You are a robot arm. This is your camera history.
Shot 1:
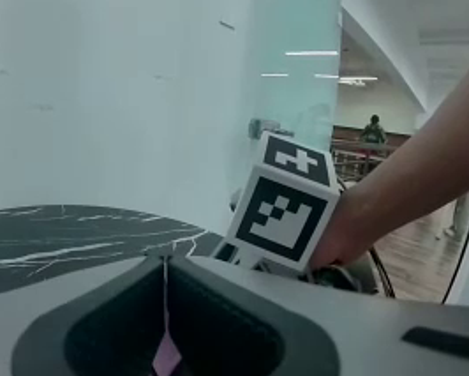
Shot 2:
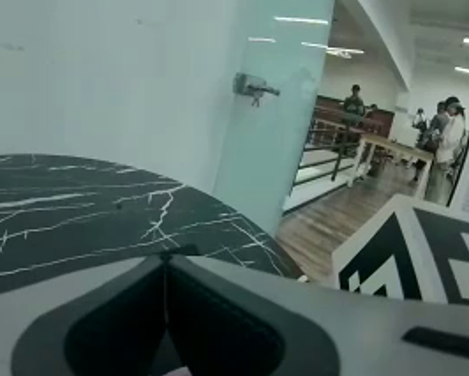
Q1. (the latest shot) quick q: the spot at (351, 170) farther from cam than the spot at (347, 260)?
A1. yes

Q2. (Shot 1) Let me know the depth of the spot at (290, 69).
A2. 1.21 metres

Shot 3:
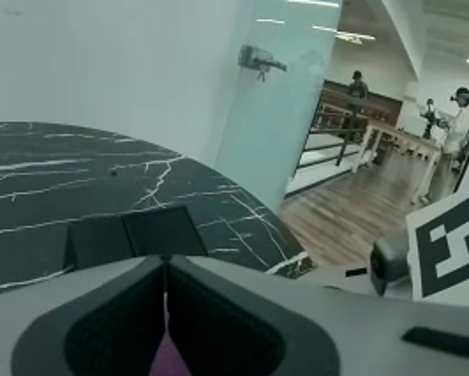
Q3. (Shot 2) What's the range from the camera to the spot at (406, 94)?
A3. 4.41 metres

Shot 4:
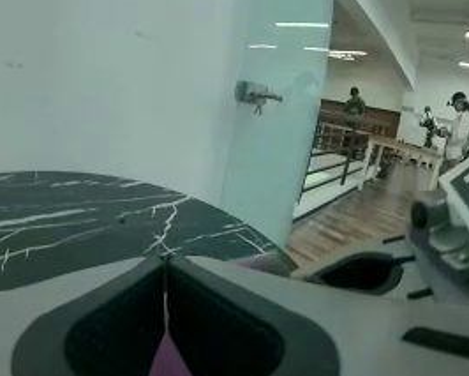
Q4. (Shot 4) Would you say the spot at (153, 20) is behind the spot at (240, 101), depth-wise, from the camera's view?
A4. no

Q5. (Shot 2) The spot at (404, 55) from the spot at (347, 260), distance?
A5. 5.03 metres

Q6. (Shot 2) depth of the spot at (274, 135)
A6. 1.37 metres

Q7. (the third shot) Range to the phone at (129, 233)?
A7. 0.21 metres

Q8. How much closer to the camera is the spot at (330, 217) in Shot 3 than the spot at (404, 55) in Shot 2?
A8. 1.37 metres

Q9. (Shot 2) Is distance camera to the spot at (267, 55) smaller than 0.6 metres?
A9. no

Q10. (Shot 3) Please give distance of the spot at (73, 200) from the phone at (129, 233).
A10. 0.21 metres

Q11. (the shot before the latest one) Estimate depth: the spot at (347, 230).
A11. 2.33 metres

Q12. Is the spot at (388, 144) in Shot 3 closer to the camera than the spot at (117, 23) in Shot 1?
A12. no

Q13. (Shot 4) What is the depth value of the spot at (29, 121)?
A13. 0.53 metres

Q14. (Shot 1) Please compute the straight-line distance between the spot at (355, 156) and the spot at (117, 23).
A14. 4.07 metres

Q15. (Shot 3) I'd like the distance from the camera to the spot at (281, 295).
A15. 0.09 metres

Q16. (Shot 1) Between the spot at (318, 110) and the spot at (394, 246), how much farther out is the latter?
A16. 1.38 metres

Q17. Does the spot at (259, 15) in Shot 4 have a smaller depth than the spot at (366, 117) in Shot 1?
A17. yes

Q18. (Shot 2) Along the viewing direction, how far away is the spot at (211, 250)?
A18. 0.47 metres

